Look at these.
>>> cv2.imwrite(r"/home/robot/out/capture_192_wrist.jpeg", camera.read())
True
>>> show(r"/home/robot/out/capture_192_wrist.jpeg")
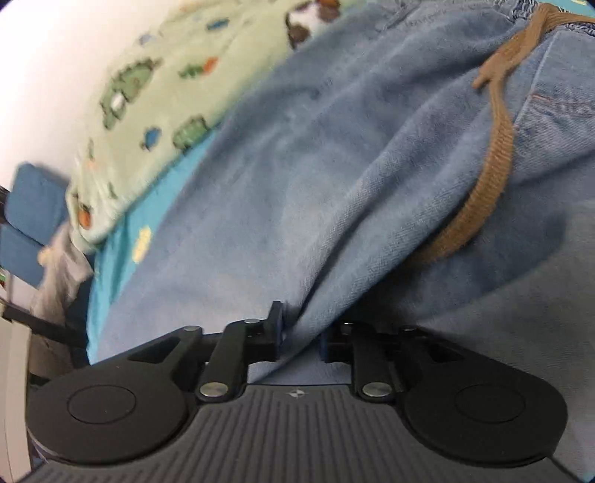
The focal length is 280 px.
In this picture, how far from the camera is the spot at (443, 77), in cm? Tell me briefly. Maybe 12.0 cm.
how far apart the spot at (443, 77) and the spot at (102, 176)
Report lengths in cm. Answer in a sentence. They're about 62.4 cm apart.
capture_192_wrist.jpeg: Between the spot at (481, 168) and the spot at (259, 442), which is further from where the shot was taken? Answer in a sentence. The more distant is the spot at (481, 168).
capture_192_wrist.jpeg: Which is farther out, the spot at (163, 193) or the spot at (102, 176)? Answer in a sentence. The spot at (102, 176), it's more distant.
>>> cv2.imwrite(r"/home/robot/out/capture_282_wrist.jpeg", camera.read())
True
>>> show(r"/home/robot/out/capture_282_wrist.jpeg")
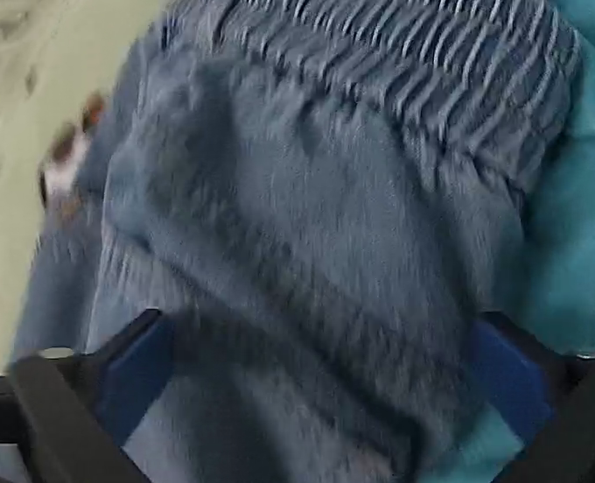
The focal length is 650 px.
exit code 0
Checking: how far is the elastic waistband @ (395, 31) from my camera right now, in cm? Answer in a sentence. It's roughly 16.7 cm from the lens.
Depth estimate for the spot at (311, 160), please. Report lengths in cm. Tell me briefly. Approximately 16.5 cm.
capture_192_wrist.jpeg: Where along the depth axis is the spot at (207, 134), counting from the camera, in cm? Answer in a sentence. It's 39.8 cm away.
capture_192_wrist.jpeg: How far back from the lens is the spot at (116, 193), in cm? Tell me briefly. 47.5 cm.
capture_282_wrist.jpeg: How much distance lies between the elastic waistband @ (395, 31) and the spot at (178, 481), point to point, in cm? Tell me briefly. Roughly 12.9 cm.
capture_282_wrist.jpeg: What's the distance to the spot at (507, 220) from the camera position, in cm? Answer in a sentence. It's 15.1 cm away.
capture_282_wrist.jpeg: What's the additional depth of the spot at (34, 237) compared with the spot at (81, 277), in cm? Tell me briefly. 13.4 cm more distance.
